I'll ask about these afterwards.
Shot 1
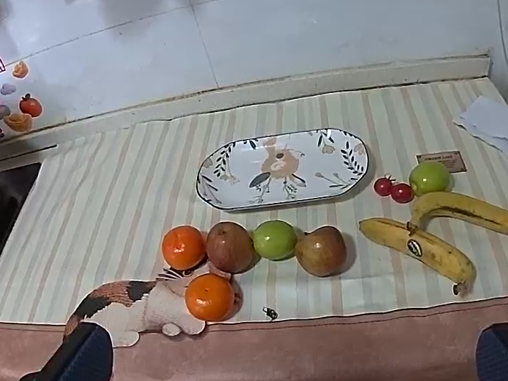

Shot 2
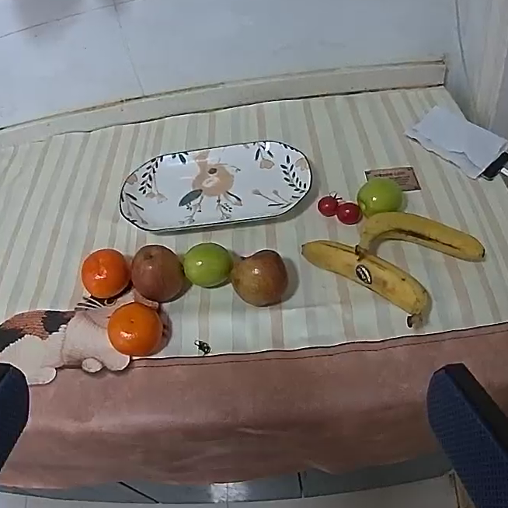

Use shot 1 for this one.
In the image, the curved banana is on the right.
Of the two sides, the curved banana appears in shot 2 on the right.
